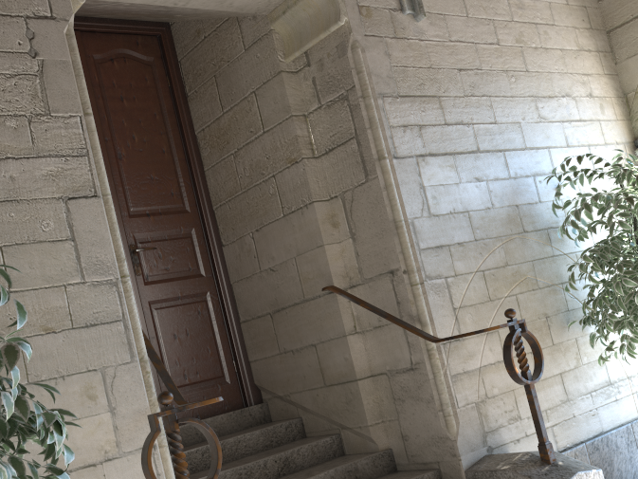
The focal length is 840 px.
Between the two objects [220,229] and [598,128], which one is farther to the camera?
[598,128]

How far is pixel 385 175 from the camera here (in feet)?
11.7

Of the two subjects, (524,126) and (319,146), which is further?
(524,126)

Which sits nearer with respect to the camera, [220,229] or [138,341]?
[138,341]

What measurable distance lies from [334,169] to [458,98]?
69 cm

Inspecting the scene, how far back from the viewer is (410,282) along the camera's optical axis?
351cm

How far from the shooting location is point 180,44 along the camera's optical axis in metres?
4.45

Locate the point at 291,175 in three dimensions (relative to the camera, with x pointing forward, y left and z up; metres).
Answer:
(3.88, 0.13, 0.29)

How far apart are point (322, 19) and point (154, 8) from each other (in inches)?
28.6

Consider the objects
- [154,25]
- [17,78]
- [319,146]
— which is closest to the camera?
[17,78]

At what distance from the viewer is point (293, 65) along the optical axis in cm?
391

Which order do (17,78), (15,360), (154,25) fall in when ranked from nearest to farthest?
(15,360) → (17,78) → (154,25)

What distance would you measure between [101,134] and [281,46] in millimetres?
977

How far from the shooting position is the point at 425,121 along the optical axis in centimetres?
378

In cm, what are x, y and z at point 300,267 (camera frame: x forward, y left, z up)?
(389, 9, -13)

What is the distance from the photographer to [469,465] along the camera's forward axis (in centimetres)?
341

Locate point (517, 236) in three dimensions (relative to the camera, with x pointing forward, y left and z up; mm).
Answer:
(3993, -923, 10)

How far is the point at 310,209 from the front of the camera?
12.5 ft

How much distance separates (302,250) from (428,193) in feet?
2.07

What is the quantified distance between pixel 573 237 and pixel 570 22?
128 centimetres

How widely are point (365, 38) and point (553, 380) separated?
69.2 inches

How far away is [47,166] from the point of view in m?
2.59

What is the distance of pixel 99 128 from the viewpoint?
13.4ft
